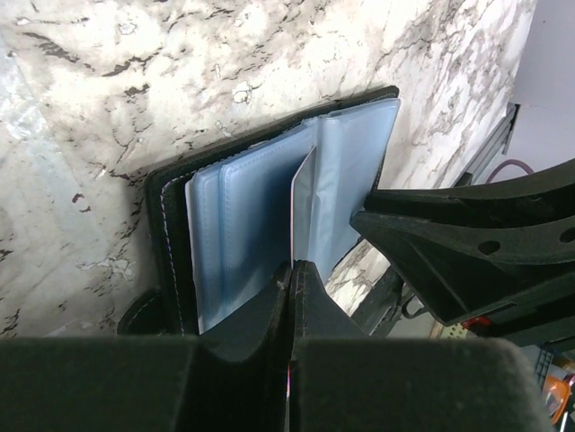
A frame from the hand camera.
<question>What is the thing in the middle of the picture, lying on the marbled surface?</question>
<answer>It looks like an open black wallet or card holder with pale blue plastic sleeves inside.</answer>
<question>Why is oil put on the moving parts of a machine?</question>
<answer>Oil reduces friction, so the parts move smoothly and wear out more slowly.</answer>
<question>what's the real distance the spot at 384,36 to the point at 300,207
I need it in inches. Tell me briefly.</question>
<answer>Straight line: 4.1in.</answer>
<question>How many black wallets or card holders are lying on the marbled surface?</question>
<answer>There is one.</answer>
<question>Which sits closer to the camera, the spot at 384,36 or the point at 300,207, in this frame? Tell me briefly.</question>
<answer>The point at 300,207 sits closer.</answer>
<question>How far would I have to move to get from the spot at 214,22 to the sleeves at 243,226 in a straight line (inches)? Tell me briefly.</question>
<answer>Around 2.6in.</answer>
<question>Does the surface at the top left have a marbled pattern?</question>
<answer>Yes, it is whitish with dark, vein-like markings.</answer>
